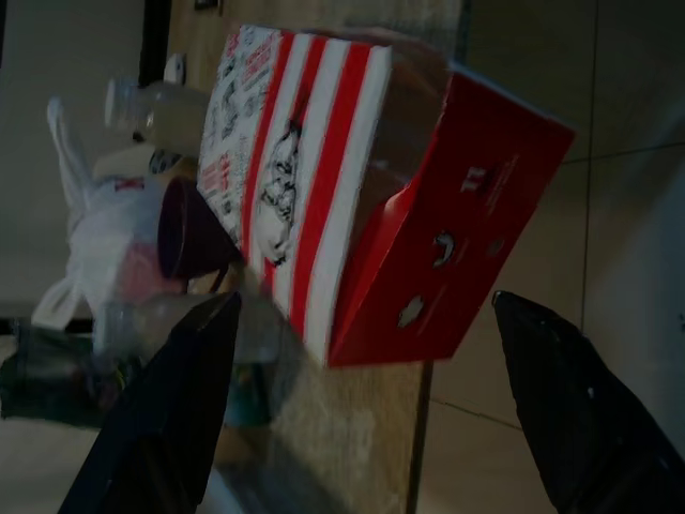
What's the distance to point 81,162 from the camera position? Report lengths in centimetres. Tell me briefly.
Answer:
The range from the camera to point 81,162 is 54.6 centimetres.
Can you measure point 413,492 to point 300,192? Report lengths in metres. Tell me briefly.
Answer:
Point 413,492 and point 300,192 sit about 0.171 metres from each other.
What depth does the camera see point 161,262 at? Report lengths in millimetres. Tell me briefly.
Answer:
The depth of point 161,262 is 422 millimetres.
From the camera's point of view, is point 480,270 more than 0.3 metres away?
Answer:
No
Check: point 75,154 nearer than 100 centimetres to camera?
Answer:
Yes
